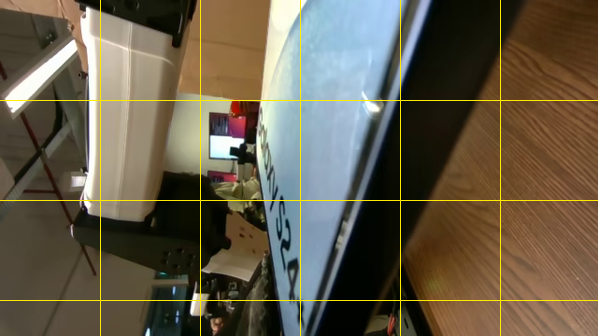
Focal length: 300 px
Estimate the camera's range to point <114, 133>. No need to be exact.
22 cm
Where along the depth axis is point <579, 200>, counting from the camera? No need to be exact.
26 cm
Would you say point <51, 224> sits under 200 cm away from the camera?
no
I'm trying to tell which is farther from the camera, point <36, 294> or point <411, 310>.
point <36, 294>
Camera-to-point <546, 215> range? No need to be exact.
29 cm
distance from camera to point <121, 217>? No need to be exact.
27 cm
